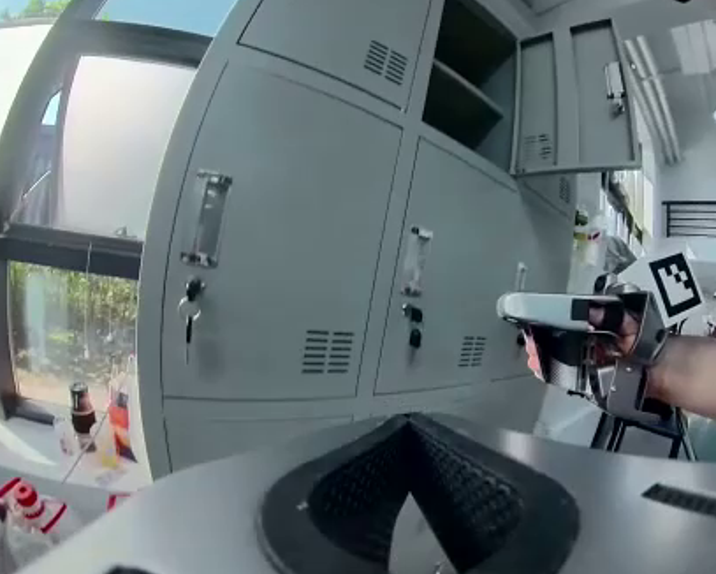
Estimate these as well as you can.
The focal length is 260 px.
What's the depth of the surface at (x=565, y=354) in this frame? 21.4cm
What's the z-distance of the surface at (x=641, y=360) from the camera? 14.2cm
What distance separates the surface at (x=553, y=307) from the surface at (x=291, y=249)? 29.3cm
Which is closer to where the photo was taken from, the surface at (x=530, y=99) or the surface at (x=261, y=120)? the surface at (x=261, y=120)
